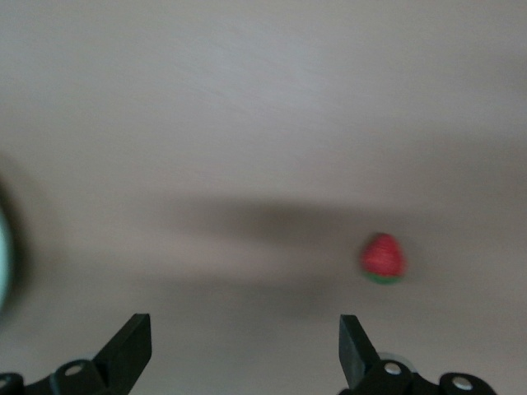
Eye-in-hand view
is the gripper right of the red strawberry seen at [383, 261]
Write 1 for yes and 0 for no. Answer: 0
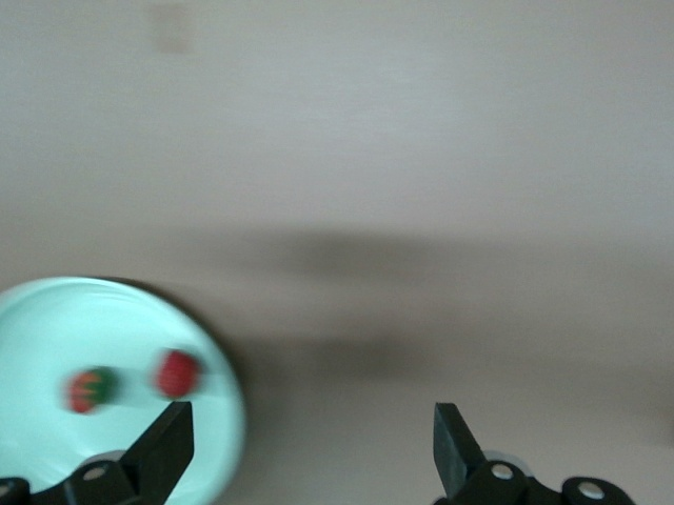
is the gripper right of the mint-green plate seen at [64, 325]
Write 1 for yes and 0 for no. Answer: 1
